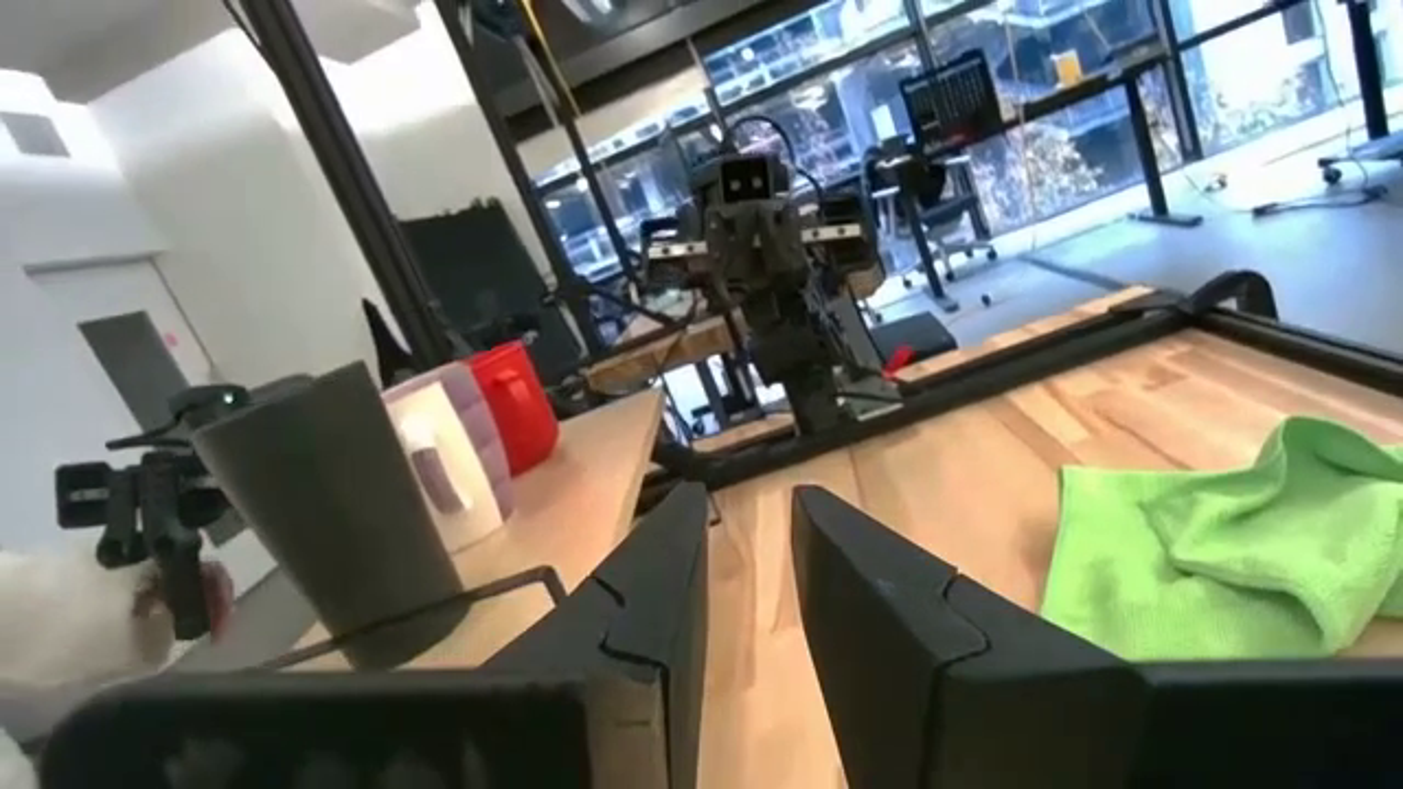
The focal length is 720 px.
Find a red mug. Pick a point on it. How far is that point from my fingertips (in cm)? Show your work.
Where the fingertips would meet: pixel (768, 515), depth ≈ 10.9 cm
Red mug: pixel (505, 371), depth ≈ 52.8 cm
Ahead = object depth - fingertip depth = 52.8 - 10.9 = 41.9 cm
Right of the fingertips ≈ -15.4 cm
Down from the fingertips ≈ -3.5 cm
Distance = sqrt(ahead^2 + right^2 + down^2) = sqrt(41.9^2 + (-15.4)^2 + (-3.5)^2) = 44.8 cm
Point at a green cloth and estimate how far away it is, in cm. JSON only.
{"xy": [1235, 562], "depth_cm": 34.5}
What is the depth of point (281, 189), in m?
4.079
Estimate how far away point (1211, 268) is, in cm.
338.4
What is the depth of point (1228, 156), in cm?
447.2
